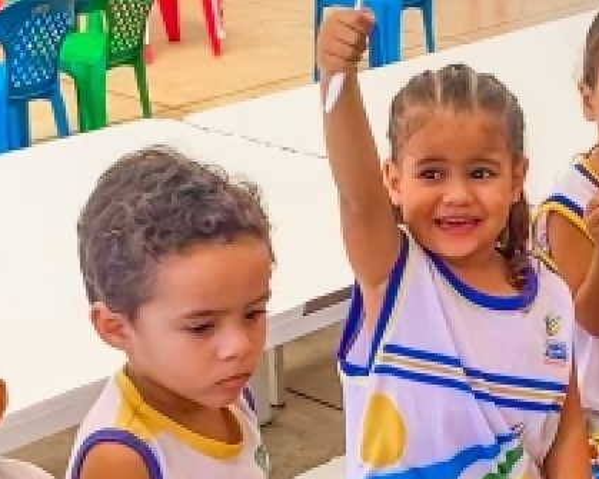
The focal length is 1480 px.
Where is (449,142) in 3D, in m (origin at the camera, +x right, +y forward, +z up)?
(0.20, 2.03, 0.13)

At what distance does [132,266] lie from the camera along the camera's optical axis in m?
1.73

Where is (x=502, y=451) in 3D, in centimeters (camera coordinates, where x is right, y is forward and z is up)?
(29, 209, -30)

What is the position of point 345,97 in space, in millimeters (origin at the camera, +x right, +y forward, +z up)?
(60, 1939, 182)

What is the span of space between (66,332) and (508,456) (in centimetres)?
68

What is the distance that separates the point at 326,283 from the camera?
240cm

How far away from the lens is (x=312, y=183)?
290 centimetres

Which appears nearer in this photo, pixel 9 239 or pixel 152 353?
pixel 152 353

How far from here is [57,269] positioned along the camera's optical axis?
2.49 m

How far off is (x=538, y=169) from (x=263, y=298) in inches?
49.3

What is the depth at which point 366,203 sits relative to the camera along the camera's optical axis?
1987 mm

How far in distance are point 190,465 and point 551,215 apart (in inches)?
34.9

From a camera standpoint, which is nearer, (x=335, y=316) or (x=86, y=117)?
(x=335, y=316)

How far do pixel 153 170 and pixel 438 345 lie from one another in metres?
0.52

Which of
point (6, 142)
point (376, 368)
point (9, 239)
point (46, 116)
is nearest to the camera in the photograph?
point (376, 368)

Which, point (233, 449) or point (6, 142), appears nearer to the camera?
point (233, 449)

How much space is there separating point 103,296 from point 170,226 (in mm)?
128

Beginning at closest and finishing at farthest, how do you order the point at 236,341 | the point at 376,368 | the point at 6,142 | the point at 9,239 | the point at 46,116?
the point at 236,341 → the point at 376,368 → the point at 9,239 → the point at 6,142 → the point at 46,116

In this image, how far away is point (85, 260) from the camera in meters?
1.81

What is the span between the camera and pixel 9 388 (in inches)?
80.9

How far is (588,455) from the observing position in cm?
222

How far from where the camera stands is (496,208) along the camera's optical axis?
2.04m

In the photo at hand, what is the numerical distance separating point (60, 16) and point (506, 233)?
2601mm
